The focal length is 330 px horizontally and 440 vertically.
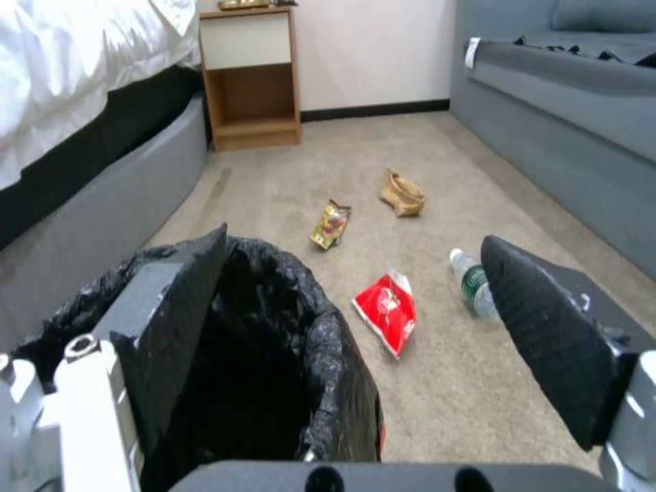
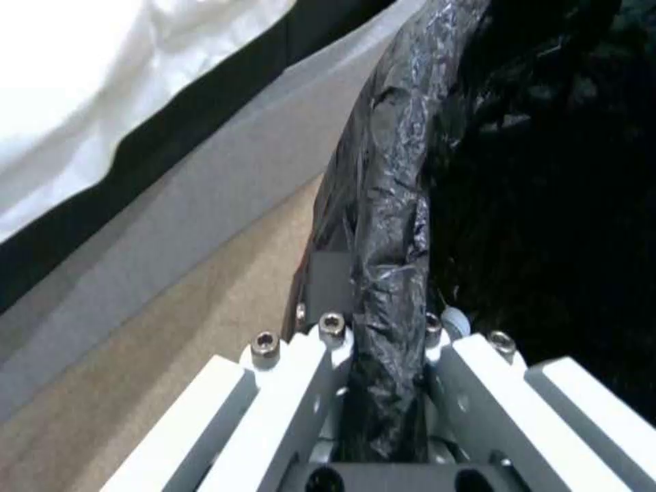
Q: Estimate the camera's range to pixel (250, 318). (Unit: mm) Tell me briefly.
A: 537 mm from the camera.
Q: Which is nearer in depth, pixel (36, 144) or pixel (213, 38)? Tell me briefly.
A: Pixel (36, 144), by the look of it.
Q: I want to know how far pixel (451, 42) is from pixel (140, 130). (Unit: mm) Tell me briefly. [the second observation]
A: Just about 332 mm.
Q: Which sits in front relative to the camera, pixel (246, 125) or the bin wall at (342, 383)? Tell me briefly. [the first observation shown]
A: Looks like the bin wall at (342, 383).
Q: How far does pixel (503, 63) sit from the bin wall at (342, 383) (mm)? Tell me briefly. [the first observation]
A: Straight line: 1299 mm.
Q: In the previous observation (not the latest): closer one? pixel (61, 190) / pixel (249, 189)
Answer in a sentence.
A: Pixel (61, 190) is closest.
